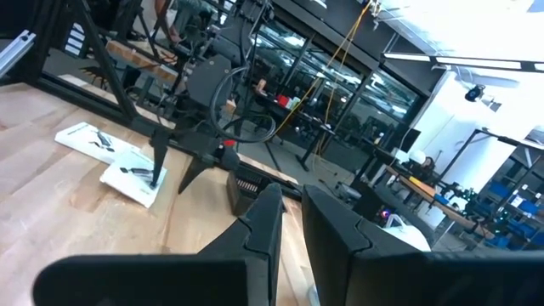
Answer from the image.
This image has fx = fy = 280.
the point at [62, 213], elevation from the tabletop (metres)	0.000
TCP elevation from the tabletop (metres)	0.245
